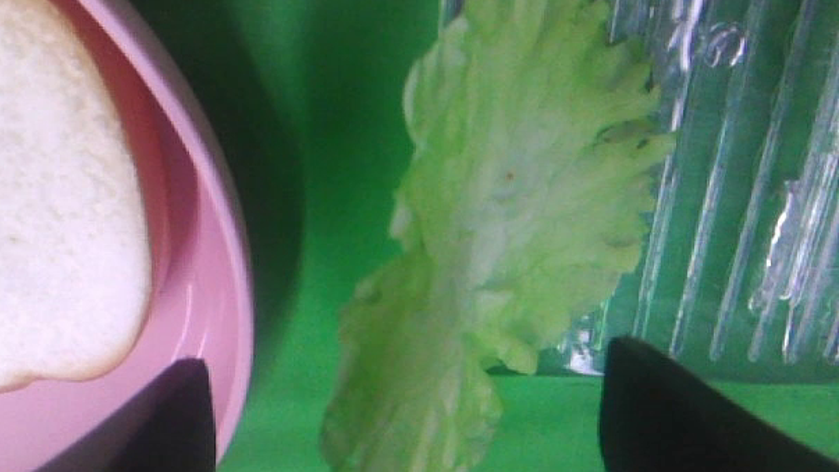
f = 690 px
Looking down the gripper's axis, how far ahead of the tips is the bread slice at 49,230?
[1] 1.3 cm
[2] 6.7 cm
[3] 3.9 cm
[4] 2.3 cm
3

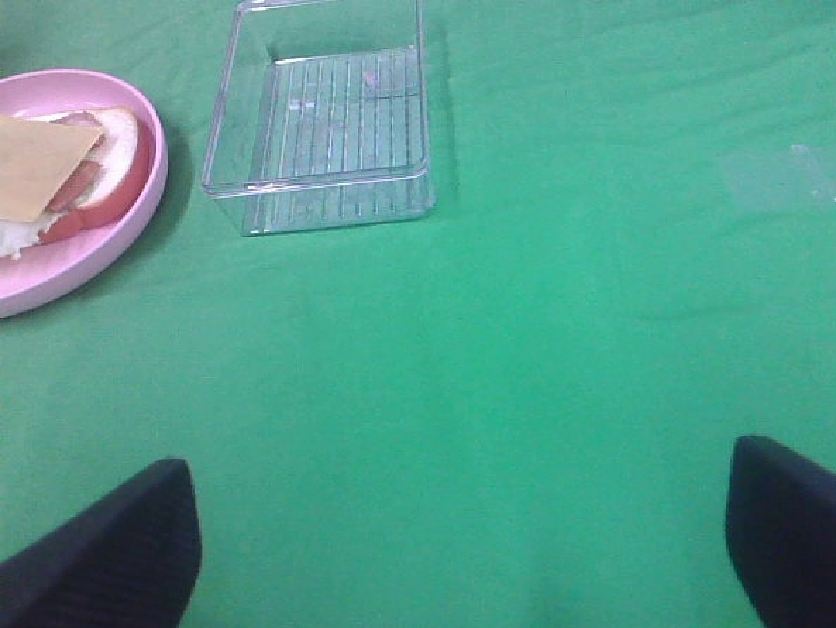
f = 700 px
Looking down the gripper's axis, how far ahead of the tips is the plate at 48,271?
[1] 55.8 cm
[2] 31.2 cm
2

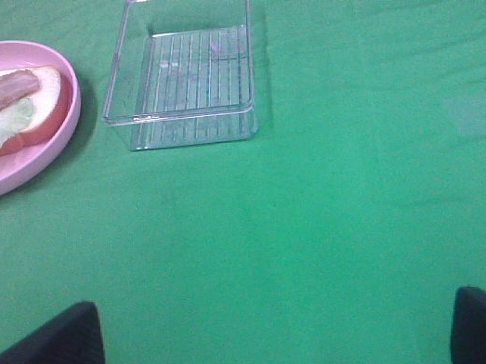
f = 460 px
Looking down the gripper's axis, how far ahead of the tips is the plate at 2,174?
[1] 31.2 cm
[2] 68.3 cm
1

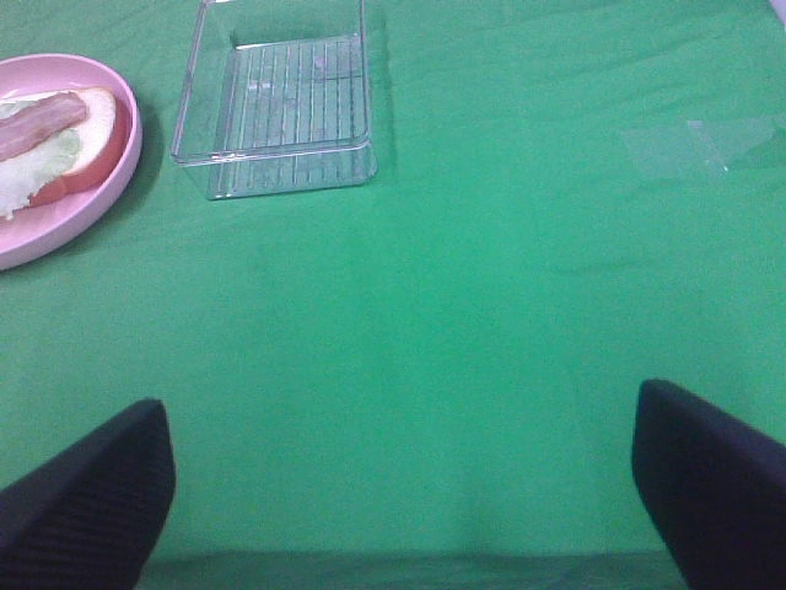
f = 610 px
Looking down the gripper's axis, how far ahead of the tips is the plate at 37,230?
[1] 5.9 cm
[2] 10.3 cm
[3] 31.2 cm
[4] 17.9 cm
3

